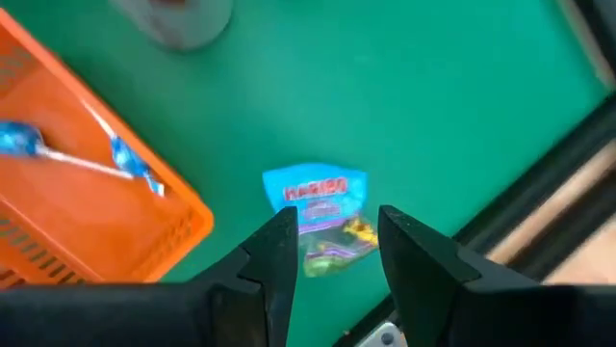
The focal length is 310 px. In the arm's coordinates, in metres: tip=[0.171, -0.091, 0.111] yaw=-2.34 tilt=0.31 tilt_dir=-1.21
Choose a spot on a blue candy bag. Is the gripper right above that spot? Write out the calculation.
Blue candy bag: at (318, 193)
Going straight down, the gripper lands at: (301, 186)
Offset right in the picture ≈ 0.012 m
Offset up in the picture ≈ -0.005 m
Picture right, in the arm's axes = (cos(yaw), sin(yaw)) = (cos(-2.34), sin(-2.34)) = (-0.696, -0.718)
Picture up, in the arm's axes = (-sin(yaw), cos(yaw)) = (0.718, -0.696)
Move = offset right × picture right + offset up × picture up = 0.012 × (-0.696, -0.718) + (-0.005) × (0.718, -0.696) = (-0.012, -0.005) m
Target = tip + move = (0.171, -0.091) + (-0.012, -0.005) = (0.159, -0.096) m
Length of the move = √((-0.012)² + (-0.005)²) = 0.013 m
Lined up (within 0.02 m)? 0.013 < 0.02, so yes
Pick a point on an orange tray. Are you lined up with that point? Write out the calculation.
Orange tray: at (66, 193)
Going straight down, the gripper lands at: (301, 186)
Offset right in the picture ≈ -0.151 m
Offset up in the picture ≈ -0.004 m
Picture right, in the arm's axes = (cos(yaw), sin(yaw)) = (cos(-2.34), sin(-2.34)) = (-0.696, -0.718)
Picture up, in the arm's axes = (-sin(yaw), cos(yaw)) = (0.718, -0.696)
Move = offset right × picture right + offset up × picture up = -0.151 × (-0.696, -0.718) + (-0.004) × (0.718, -0.696) = (0.102, 0.111) m
Target = tip + move = (0.171, -0.091) + (0.102, 0.111) = (0.273, 0.020) m
Length of the move = √(0.102² + 0.111²) = 0.151 m
Lined up (within 0.02 m)? 0.151 ≥ 0.02, so no
